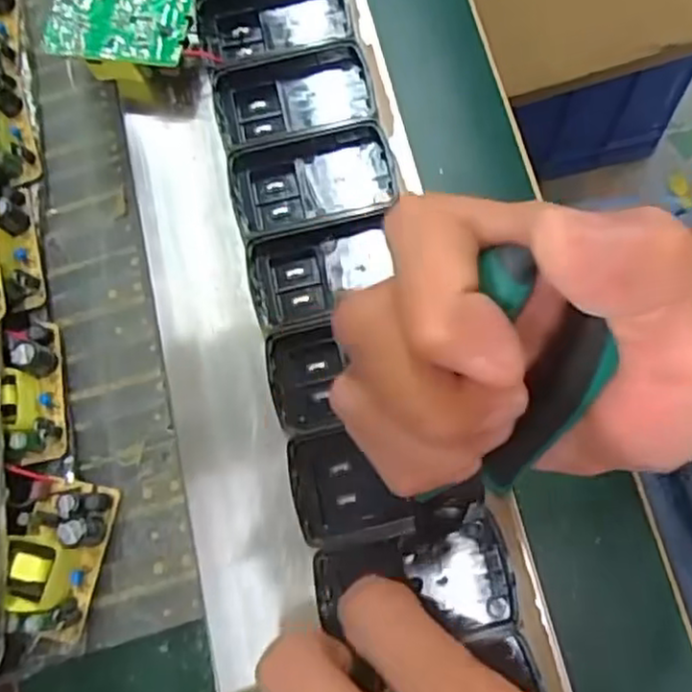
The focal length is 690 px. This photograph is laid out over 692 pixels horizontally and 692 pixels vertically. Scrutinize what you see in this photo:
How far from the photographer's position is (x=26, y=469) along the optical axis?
31.8 cm

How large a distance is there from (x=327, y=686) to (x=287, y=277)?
166mm

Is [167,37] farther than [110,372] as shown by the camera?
No

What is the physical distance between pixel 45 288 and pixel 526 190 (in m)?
0.248

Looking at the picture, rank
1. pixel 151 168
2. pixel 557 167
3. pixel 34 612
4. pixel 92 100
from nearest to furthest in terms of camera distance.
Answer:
pixel 34 612, pixel 151 168, pixel 92 100, pixel 557 167

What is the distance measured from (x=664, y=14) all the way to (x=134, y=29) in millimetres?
495

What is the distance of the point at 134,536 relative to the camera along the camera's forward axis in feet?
1.045

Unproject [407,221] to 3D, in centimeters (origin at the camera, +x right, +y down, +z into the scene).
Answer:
(1.5, -2.9, 16.1)

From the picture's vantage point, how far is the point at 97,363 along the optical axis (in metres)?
0.341

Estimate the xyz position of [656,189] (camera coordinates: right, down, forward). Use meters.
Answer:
(0.517, -0.261, 1.109)

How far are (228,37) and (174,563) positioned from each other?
9.77 inches

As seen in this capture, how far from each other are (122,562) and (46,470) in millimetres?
55

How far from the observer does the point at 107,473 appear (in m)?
0.328

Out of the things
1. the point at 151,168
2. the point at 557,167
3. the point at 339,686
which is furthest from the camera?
the point at 557,167

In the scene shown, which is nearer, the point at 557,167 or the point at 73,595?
the point at 73,595

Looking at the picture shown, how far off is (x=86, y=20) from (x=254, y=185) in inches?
4.07

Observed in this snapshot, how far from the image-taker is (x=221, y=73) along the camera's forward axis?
0.314m

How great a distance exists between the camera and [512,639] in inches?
9.63

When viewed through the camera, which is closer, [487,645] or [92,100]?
[487,645]

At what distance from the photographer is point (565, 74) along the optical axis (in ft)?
2.095

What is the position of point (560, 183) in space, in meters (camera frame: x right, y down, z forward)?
(0.355, -0.269, 1.112)

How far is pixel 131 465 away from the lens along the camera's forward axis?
12.86 inches

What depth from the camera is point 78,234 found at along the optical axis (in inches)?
14.13
